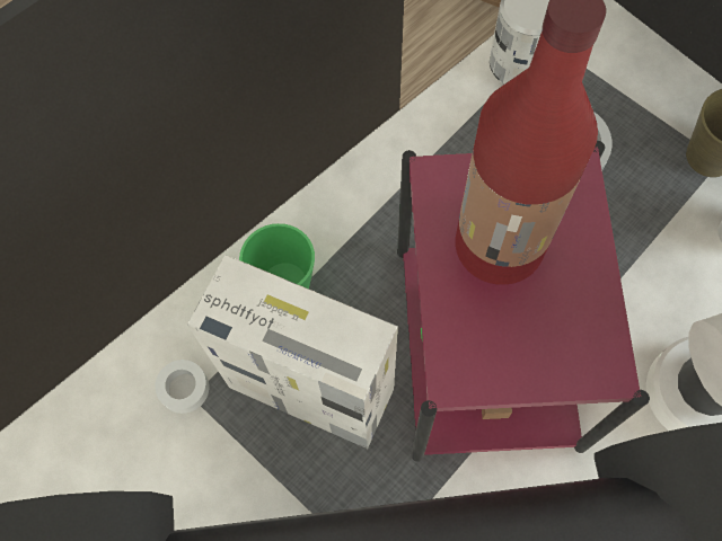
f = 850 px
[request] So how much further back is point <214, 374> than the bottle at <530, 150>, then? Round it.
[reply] 39 centimeters
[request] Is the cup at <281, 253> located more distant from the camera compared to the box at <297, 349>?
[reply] yep
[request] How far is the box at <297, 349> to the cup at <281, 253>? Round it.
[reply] 26 centimeters
